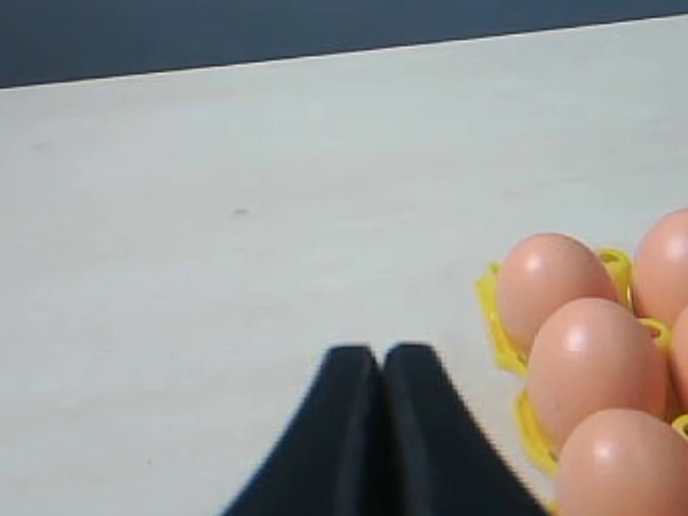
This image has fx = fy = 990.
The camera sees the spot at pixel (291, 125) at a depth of 59 centimeters.
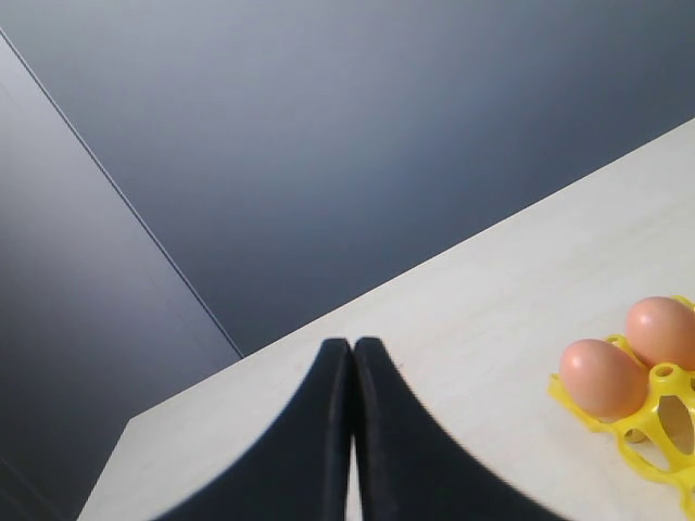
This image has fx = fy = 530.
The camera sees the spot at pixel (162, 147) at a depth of 87 centimeters.
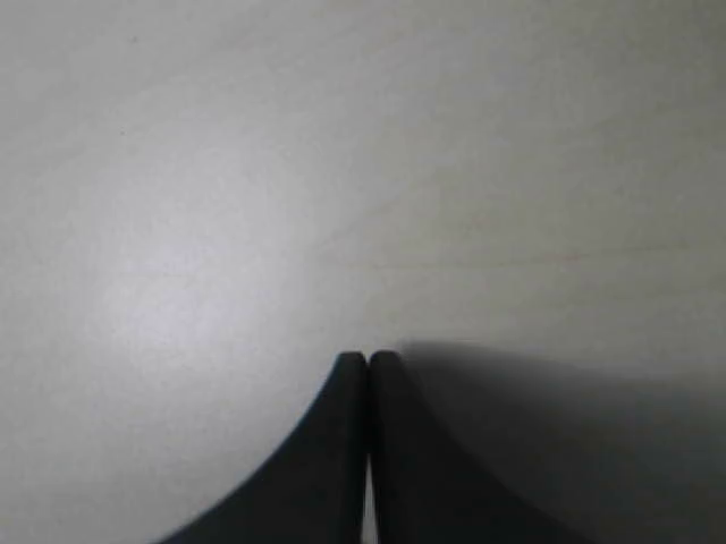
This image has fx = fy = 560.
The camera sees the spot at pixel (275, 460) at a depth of 8 centimeters.
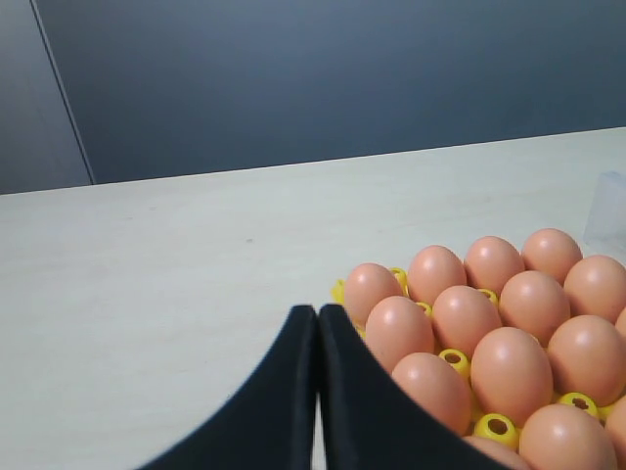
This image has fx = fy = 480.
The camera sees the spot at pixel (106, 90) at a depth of 90 centimeters.
